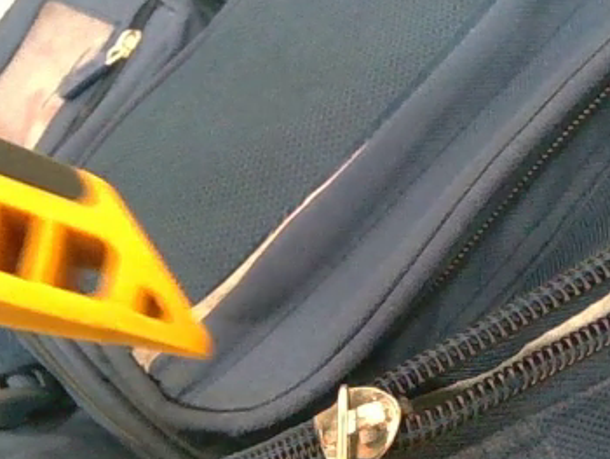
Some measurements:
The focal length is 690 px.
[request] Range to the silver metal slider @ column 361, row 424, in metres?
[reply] Roughly 0.100m
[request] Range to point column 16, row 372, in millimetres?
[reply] Roughly 191mm
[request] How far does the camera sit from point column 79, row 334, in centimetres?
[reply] Roughly 12.4cm
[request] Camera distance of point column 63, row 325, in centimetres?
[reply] Roughly 12.0cm
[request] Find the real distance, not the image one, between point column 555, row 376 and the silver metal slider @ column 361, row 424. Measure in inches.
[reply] Roughly 1.8in
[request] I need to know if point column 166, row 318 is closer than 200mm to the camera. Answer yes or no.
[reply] Yes
